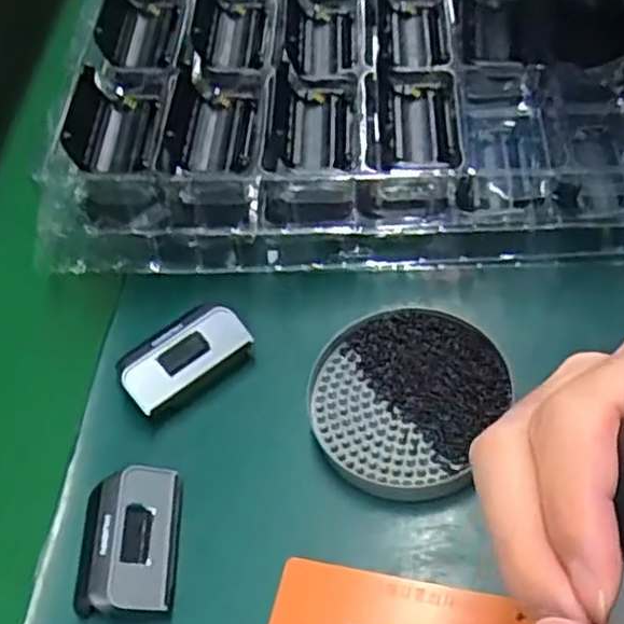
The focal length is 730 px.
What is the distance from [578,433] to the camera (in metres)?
0.157

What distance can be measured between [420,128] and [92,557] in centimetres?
30.9

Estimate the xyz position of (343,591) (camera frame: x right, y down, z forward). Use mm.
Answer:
(15, 135, 339)

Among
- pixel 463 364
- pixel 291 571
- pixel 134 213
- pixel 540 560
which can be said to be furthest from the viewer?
pixel 134 213

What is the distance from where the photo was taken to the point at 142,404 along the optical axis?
42.3 cm

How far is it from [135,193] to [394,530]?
0.246 m

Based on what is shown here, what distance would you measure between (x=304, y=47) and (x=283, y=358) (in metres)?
0.212

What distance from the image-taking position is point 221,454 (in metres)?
0.417

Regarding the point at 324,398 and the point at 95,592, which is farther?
the point at 324,398

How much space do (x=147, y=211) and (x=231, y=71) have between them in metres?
0.122

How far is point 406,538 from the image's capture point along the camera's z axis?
0.370m

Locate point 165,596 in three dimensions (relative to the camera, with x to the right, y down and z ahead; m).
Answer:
(-0.072, 0.142, 0.357)

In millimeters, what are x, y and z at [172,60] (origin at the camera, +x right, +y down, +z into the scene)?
(-87, -160, 511)

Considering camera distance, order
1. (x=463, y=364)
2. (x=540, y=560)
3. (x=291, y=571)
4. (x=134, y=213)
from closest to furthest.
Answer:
(x=540, y=560), (x=291, y=571), (x=463, y=364), (x=134, y=213)

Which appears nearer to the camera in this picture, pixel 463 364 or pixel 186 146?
pixel 463 364

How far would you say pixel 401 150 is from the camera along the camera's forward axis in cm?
44.7

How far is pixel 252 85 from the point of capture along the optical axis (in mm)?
506

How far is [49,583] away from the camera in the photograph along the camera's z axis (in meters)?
0.376

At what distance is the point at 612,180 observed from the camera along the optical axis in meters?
0.428

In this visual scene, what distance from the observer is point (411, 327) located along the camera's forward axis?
1.395ft

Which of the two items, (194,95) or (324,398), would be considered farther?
(194,95)

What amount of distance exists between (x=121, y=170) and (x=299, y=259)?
11.4cm

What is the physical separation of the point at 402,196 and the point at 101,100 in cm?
19.5
